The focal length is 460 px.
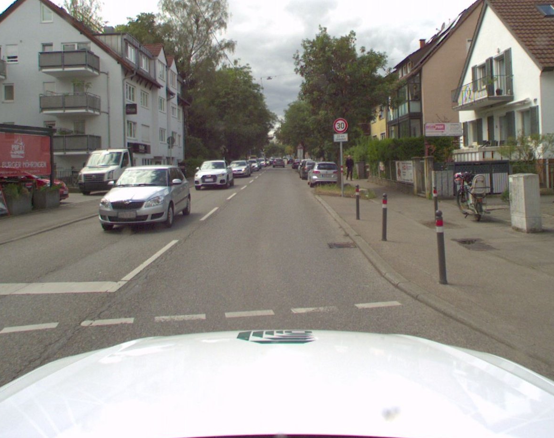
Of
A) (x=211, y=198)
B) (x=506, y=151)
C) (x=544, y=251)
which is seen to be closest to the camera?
(x=544, y=251)

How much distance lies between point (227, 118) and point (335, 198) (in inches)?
1697

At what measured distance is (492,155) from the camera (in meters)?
18.8

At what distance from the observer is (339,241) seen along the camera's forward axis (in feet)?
28.9

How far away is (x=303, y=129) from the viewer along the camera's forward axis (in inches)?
1923

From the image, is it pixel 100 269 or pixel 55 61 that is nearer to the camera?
pixel 100 269

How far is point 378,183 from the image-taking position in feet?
84.5

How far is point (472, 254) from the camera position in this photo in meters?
7.41

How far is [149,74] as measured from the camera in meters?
36.1

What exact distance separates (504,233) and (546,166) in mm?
10951

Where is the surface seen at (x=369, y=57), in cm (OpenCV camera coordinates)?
(405, -701, 1954)

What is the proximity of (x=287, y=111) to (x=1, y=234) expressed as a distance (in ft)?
145

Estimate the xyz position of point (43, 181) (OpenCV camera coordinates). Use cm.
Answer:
(-866, -138, 1679)

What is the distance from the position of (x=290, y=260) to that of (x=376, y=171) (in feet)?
65.4

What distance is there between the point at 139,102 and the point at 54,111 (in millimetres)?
6912

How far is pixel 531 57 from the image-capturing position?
18287mm

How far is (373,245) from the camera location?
26.2 feet

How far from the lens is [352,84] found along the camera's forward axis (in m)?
19.2

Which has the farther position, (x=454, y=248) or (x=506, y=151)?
(x=506, y=151)

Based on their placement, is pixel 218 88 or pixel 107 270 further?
pixel 218 88

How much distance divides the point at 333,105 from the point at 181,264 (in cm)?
1414

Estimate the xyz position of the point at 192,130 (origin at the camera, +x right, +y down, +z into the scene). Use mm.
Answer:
(-10446, -10702, 55322)

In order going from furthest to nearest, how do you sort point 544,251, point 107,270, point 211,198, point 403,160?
1. point 403,160
2. point 211,198
3. point 544,251
4. point 107,270
